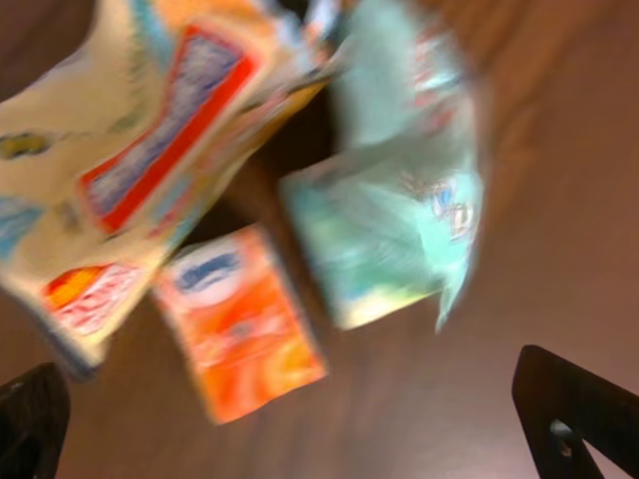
From the camera's point of view, which is nearer: pixel column 31, row 258 or pixel column 360, row 73?
pixel column 31, row 258
What's the camera's distance to pixel column 102, row 121 (centimetres)?
17.5
Tell me the distance from the camera to pixel column 530, row 260. Measure in centimetres.
23.2
What distance separates pixel column 571, row 146 from the camera (centimetres)?
23.8
